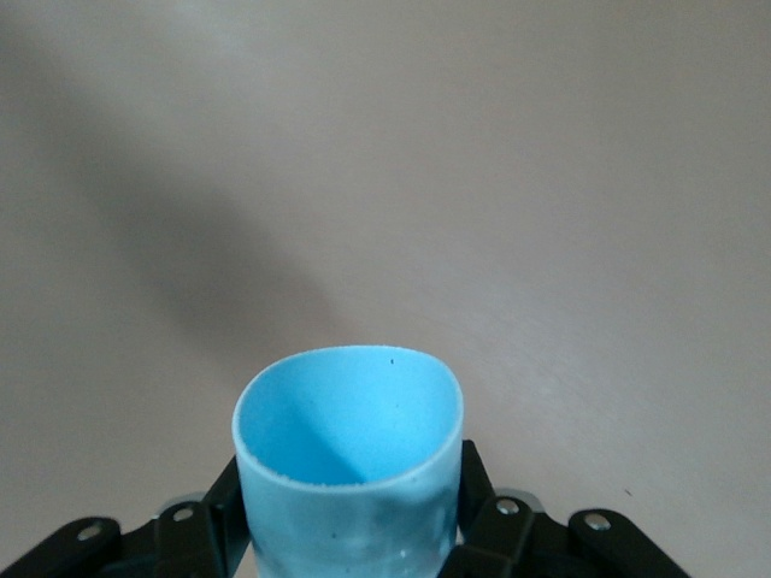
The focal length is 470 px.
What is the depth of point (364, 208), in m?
0.344
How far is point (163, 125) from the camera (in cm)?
33.7
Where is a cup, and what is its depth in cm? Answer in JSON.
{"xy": [349, 432], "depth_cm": 18.2}
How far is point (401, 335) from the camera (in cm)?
35.1
